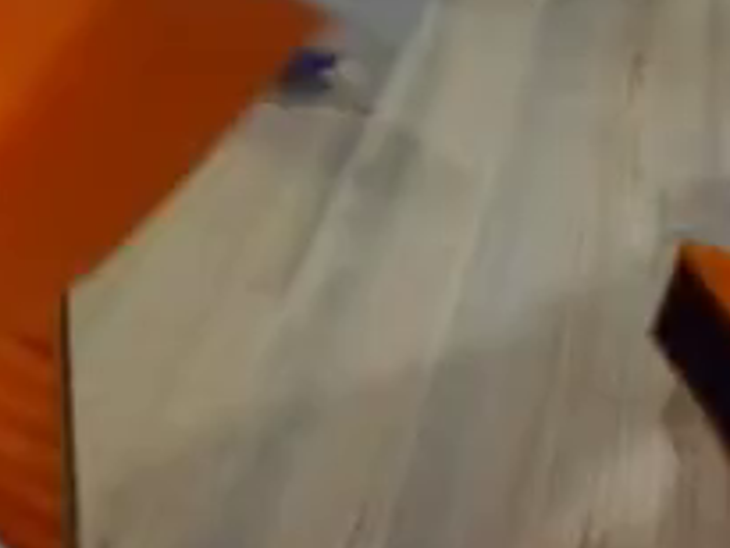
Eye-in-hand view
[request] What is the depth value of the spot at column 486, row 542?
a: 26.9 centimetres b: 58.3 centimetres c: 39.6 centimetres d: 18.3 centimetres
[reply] c: 39.6 centimetres
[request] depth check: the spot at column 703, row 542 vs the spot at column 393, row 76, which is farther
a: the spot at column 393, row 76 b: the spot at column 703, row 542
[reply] a: the spot at column 393, row 76
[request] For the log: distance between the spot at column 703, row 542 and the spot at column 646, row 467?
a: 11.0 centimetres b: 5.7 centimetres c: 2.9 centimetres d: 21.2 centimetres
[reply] c: 2.9 centimetres
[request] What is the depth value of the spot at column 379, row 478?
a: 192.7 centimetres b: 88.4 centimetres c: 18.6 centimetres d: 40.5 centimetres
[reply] d: 40.5 centimetres
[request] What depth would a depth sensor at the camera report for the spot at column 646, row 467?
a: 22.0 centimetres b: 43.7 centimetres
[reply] b: 43.7 centimetres
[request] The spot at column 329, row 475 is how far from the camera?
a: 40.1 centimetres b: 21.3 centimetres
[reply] a: 40.1 centimetres
